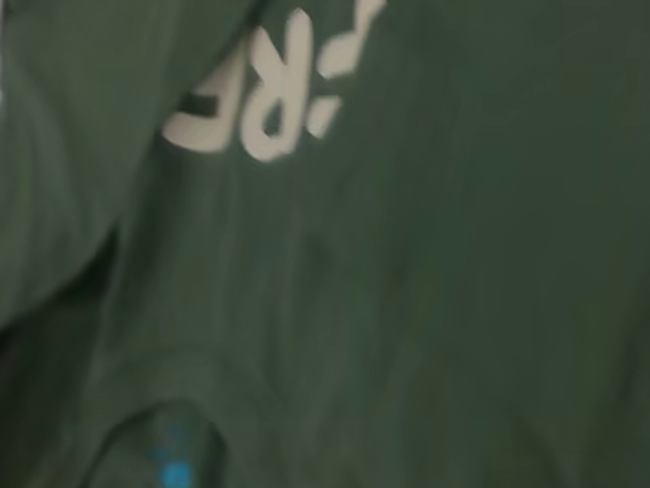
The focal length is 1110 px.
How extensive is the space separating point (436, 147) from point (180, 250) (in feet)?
0.439

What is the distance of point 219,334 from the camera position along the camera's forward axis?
0.388 m

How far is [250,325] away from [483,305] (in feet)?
0.347

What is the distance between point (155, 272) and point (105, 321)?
0.033 metres

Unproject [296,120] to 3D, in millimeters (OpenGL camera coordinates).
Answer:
(-9, 41, -376)

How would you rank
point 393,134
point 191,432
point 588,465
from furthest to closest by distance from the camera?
point 191,432 → point 393,134 → point 588,465

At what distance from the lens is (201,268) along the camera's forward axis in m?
0.403

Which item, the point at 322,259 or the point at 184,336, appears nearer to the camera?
the point at 322,259

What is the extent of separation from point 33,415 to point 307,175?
0.195m

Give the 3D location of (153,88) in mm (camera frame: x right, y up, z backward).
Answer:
(-66, 60, -439)

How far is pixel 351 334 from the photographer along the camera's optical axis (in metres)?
0.333

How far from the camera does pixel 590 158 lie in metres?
0.273

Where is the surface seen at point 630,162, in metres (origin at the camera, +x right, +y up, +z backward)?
(0.073, 0.020, -0.264)

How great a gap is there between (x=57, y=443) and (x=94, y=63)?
0.531 ft

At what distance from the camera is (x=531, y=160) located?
0.947 feet

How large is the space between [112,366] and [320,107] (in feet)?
0.461

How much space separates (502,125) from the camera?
0.982 ft

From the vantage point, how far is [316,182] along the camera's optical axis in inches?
14.17

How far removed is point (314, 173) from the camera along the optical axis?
14.21 inches

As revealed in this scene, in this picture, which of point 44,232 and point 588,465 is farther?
point 44,232

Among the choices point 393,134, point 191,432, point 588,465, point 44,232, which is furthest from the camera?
point 44,232

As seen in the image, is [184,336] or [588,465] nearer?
[588,465]

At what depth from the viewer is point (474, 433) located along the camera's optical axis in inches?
11.32
